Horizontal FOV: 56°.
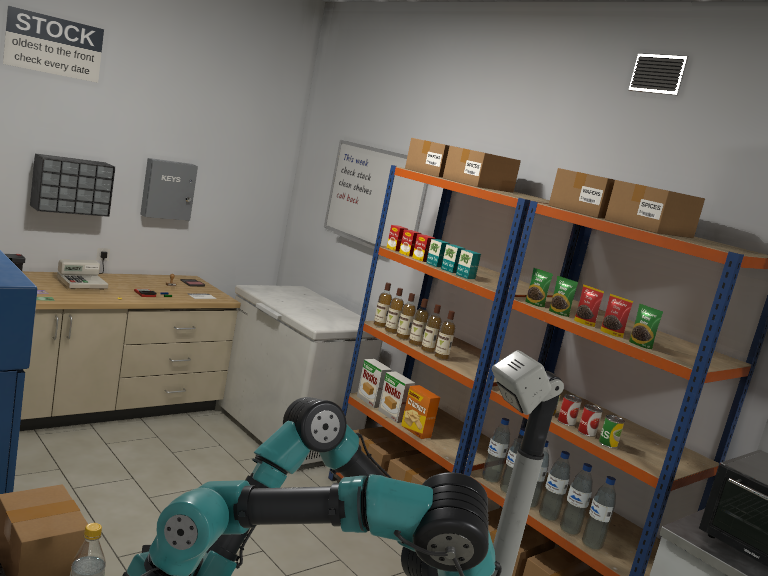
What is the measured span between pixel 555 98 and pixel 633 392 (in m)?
1.454

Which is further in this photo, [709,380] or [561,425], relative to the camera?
[561,425]

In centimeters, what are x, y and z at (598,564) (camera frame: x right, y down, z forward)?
(83.4, 107.5, 279.5)

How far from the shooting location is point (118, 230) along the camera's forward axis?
176.85 inches

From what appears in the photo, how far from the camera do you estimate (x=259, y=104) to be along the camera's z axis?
4857 mm

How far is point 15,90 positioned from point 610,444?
351.8 centimetres

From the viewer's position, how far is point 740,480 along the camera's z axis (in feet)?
7.473

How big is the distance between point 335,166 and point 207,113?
2.918ft

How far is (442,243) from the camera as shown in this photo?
3.497 meters

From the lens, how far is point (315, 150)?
16.453 ft

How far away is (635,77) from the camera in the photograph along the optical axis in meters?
3.192

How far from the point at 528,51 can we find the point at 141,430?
3.014 meters

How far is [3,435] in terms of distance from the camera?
1826 mm

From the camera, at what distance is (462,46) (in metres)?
3.985

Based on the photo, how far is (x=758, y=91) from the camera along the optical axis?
9.213ft

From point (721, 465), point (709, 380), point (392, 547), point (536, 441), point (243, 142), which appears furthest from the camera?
point (243, 142)

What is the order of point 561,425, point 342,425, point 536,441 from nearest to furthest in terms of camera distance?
point 536,441 < point 342,425 < point 561,425

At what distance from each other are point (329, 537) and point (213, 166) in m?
2.536

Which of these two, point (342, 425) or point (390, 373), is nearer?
point (342, 425)

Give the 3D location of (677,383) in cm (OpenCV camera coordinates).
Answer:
(124.0, 40.4, 303.9)

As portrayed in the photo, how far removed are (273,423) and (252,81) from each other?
225.1 centimetres

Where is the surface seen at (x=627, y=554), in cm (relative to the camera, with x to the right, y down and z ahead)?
(97.8, 107.0, 288.8)

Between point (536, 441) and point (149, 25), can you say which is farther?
point (149, 25)
